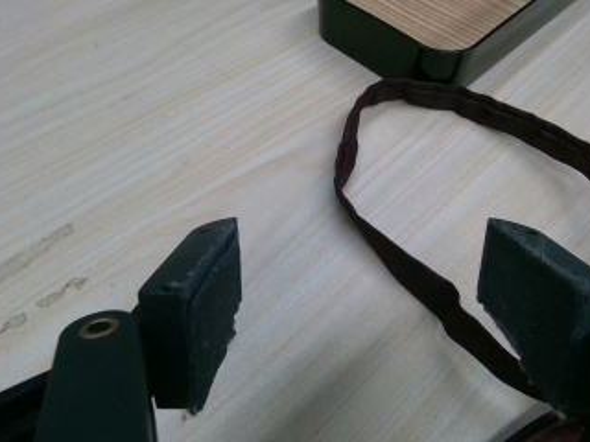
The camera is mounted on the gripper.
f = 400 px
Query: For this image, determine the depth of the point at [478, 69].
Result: 19.9cm.
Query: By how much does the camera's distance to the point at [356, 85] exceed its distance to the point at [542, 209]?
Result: 4.5cm.
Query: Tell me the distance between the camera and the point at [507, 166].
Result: 17.9cm.
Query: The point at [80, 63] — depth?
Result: 23.1cm.
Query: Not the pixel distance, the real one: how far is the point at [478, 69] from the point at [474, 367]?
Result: 14.9cm.
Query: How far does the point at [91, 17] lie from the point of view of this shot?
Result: 25.4cm.
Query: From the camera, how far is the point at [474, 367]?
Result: 13.5cm.
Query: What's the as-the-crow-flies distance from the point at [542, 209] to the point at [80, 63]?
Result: 25.1cm.
